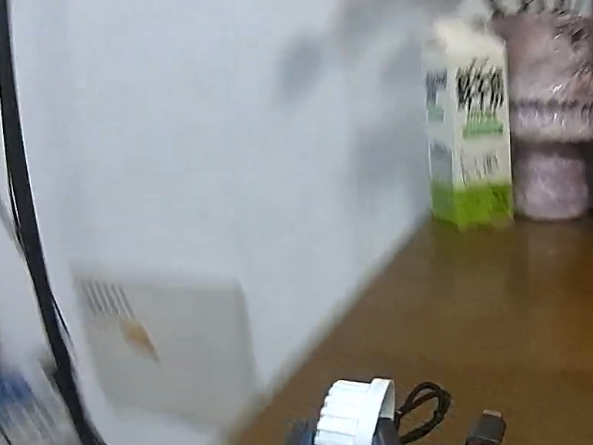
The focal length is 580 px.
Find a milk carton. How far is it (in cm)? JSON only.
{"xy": [461, 57], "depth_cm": 55.6}
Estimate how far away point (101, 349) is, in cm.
116.8
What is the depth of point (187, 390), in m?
1.11
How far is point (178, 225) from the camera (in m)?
0.98
